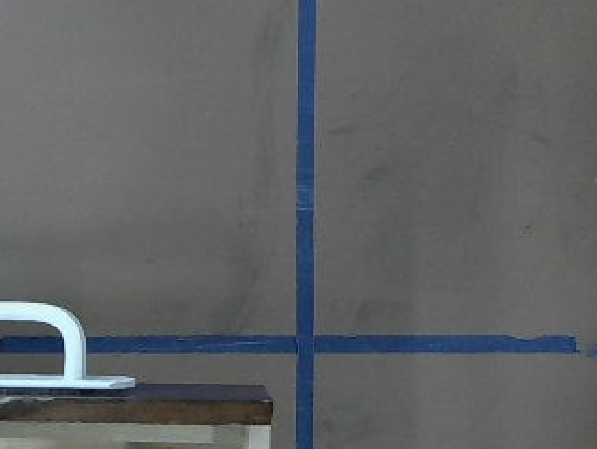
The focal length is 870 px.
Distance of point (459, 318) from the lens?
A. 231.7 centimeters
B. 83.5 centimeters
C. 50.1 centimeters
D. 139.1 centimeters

C. 50.1 centimeters

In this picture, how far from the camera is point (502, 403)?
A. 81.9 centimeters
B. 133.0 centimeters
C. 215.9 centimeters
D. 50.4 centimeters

D. 50.4 centimeters

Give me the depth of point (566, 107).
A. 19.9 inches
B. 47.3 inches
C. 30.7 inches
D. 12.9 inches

A. 19.9 inches

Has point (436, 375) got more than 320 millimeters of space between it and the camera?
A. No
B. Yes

B. Yes

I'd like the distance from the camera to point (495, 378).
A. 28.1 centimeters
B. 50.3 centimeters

B. 50.3 centimeters

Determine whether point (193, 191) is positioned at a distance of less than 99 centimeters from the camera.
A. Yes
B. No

A. Yes

